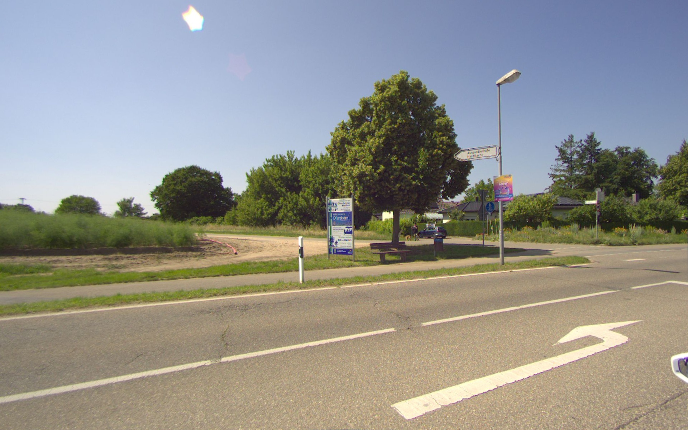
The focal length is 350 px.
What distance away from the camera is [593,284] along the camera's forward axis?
8.19m

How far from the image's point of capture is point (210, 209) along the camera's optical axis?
79.7 m

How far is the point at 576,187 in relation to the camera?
71.0 meters

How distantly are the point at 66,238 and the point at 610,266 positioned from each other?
2142cm

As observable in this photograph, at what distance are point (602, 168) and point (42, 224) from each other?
8673 cm

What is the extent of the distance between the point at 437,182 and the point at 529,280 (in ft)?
38.4

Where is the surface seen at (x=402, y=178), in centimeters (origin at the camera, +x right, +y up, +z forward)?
(280, 190, 1770)

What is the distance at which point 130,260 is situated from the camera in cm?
1432

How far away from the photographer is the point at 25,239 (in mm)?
15074

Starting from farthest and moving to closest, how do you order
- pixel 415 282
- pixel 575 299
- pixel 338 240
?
pixel 338 240
pixel 415 282
pixel 575 299

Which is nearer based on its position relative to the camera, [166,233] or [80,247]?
[80,247]

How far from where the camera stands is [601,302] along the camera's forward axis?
6.41 metres

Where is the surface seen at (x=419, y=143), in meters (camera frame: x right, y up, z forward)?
(3.89, 3.80, 18.74)

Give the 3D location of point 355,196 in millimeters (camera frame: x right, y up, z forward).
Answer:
(421, 960, 17112)

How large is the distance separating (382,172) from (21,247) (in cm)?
1612

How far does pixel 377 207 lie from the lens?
17912 millimetres

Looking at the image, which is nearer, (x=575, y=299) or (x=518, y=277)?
(x=575, y=299)

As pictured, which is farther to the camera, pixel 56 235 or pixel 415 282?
pixel 56 235

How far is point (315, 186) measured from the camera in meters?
52.0

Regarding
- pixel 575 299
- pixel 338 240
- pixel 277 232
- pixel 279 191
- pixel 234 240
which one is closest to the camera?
pixel 575 299

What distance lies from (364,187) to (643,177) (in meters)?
88.3

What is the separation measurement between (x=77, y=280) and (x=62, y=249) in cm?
754

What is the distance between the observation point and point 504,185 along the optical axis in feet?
39.7
